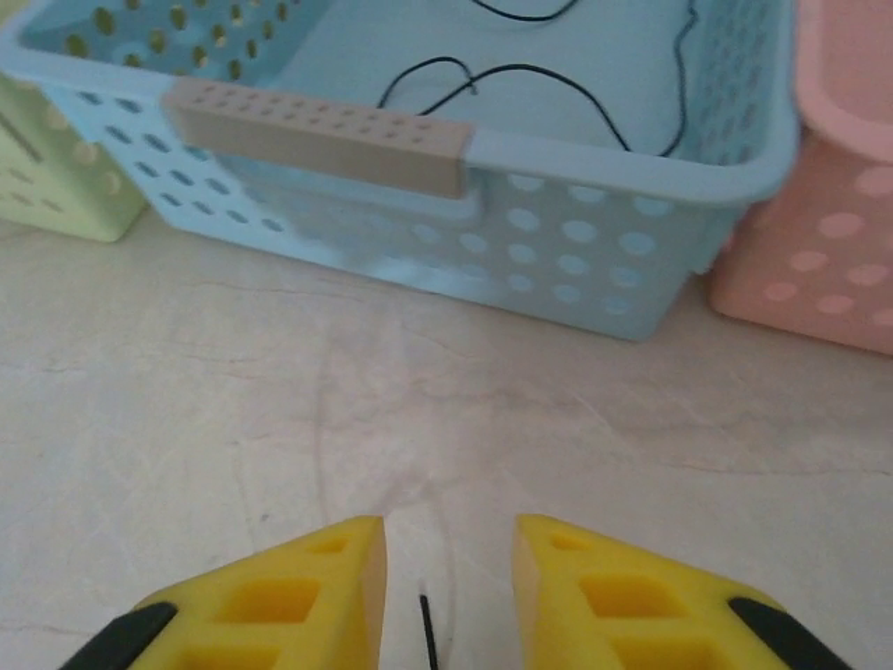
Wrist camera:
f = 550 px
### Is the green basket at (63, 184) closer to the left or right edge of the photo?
Left

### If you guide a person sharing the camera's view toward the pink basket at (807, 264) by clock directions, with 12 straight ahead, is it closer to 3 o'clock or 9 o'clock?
3 o'clock

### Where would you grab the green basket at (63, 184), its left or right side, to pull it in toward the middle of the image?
Right

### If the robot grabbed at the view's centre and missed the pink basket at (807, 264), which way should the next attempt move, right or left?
Right

